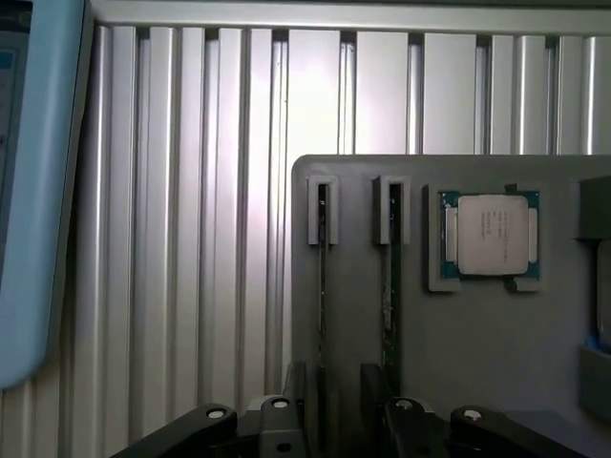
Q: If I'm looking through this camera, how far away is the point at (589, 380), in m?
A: approximately 0.20 meters
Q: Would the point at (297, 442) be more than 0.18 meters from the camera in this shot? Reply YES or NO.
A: NO
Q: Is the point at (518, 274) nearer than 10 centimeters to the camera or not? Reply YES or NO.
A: NO
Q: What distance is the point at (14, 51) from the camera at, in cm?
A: approximately 19 centimeters
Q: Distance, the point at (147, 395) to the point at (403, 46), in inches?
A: approximately 10 inches
